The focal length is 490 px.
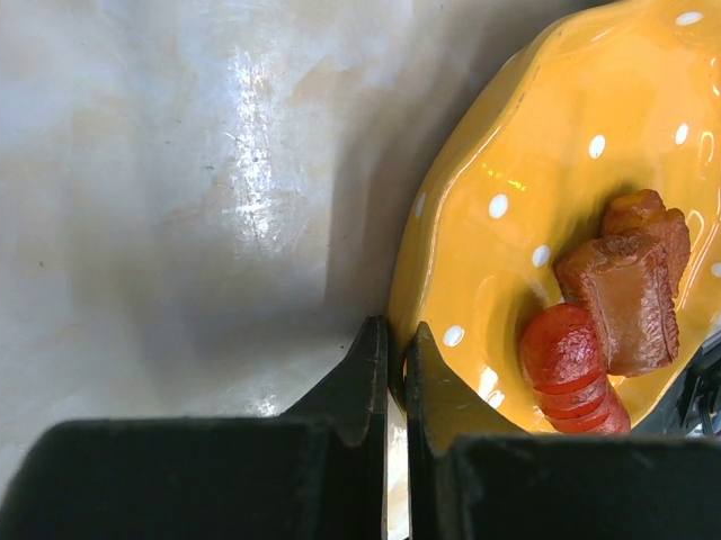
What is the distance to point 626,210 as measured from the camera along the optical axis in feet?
0.537

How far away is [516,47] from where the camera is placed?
0.151m

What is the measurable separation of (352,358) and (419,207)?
4.4 centimetres

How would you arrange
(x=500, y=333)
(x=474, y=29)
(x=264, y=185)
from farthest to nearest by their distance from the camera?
(x=500, y=333), (x=474, y=29), (x=264, y=185)

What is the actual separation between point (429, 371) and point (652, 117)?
0.137 m

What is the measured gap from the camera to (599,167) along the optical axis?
0.536ft

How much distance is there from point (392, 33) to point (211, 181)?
60 mm

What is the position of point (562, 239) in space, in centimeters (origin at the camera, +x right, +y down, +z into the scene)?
(7.1, -1.1, 16.6)

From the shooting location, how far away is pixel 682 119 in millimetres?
176

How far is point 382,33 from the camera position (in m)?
0.122

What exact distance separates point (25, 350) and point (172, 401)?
0.034 metres

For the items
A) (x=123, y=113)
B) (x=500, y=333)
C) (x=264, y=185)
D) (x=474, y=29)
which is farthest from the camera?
(x=500, y=333)

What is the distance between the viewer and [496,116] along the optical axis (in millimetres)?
123

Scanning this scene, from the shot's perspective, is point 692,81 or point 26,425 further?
point 692,81

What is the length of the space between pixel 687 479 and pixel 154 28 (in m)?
0.106

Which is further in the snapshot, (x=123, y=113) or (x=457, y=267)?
(x=457, y=267)

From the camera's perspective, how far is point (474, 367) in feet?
0.543

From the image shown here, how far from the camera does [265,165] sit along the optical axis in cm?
11.6

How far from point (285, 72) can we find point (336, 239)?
4.4cm

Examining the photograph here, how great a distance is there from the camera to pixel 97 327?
106 mm

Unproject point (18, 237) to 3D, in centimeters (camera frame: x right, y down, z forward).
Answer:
(-6.2, -0.6, 9.3)

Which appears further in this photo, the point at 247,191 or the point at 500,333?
the point at 500,333

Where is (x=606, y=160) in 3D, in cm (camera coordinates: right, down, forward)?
(8.6, -3.8, 16.4)
